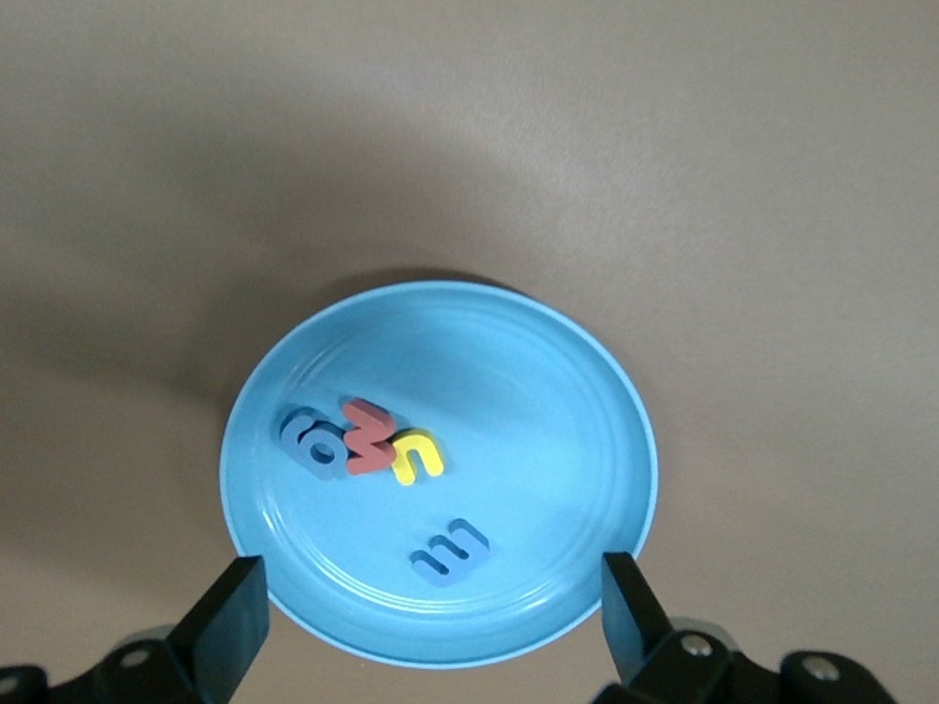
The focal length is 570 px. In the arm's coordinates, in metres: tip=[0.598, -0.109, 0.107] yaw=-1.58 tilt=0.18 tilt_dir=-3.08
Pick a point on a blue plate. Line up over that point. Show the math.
Blue plate: pixel (461, 568)
Going straight down, the gripper lands at: (443, 416)
Gap right in the picture: about 0.007 m
Gap up in the picture: about -0.081 m
Picture right, in the arm's axes = (cos(yaw), sin(yaw)) = (cos(-1.58), sin(-1.58)) = (-0.009, -1.000)
Picture up, in the arm's axes = (-sin(yaw), cos(yaw)) = (1.000, -0.009)
Move = gap right * picture right + gap up * picture up = 0.007 * (-0.009, -1.000) + (-0.081) * (1.000, -0.009) = (-0.081, -0.006) m
Target = tip + move = (0.598, -0.109) + (-0.081, -0.006) = (0.517, -0.115) m
Length of the move = sqrt((-0.081)^2 + (-0.006)^2) = 0.081 m
Lined up already (within 0.02 m)? 0.081 >= 0.02, so no
